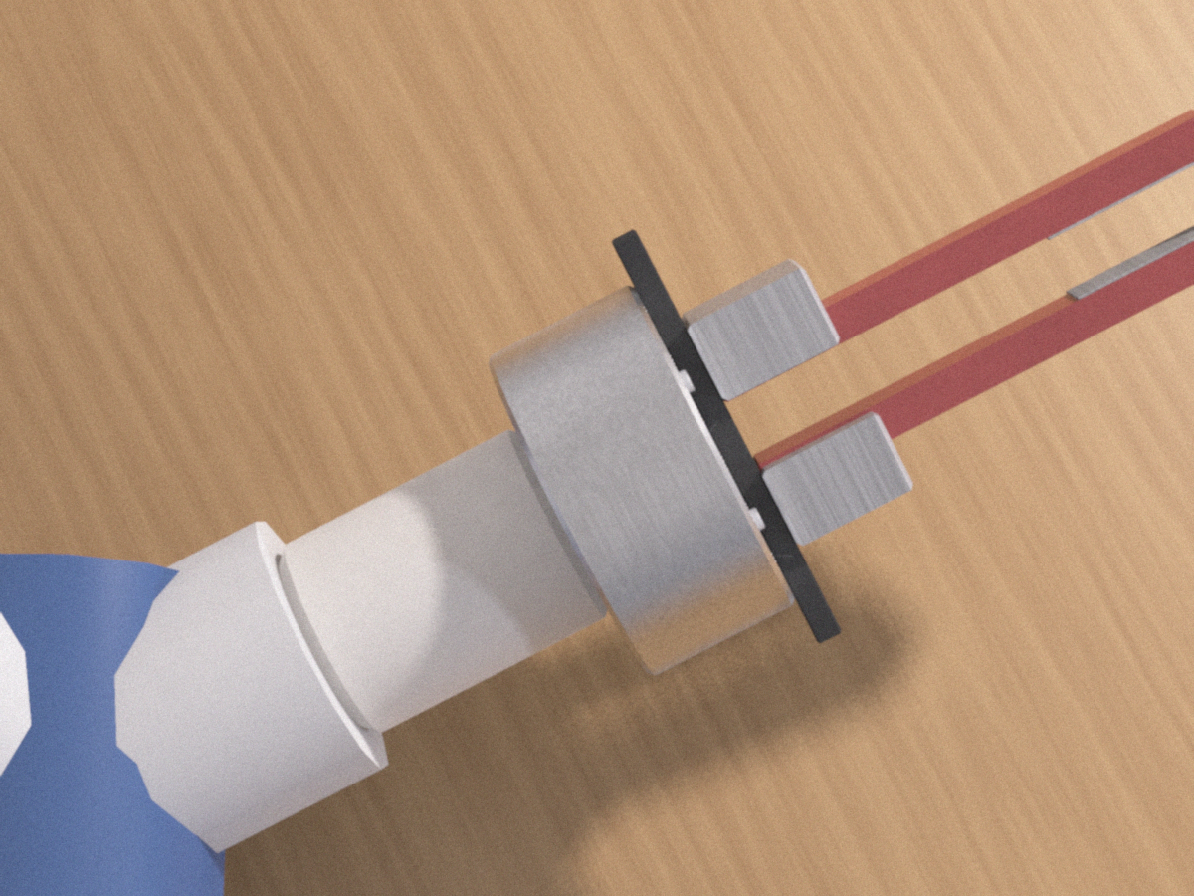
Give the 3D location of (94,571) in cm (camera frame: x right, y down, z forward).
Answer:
(-10.9, 2.7, 69.5)

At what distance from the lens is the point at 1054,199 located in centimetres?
70.2

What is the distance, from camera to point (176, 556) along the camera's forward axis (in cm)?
80.2

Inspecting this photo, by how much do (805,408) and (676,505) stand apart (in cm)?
14.2

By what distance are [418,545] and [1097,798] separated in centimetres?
19.5

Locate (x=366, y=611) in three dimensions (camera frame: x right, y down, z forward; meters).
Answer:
(-0.050, 0.035, 0.694)

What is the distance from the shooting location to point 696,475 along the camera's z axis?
2.214 feet

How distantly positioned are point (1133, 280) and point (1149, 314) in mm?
114

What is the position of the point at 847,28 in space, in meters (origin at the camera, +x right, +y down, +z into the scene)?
(0.065, -0.109, 0.838)

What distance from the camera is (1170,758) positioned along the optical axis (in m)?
0.787

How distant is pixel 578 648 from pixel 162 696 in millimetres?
139

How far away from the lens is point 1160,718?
79.0cm

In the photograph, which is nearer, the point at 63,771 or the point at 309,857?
the point at 63,771

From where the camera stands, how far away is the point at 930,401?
2.321 feet

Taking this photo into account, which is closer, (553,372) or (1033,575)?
(553,372)

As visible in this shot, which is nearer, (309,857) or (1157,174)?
(1157,174)

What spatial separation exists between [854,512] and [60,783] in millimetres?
181

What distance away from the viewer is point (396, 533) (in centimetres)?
69.8

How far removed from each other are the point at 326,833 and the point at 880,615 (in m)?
0.146

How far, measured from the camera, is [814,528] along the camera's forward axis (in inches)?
27.75

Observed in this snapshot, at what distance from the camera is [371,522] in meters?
0.703
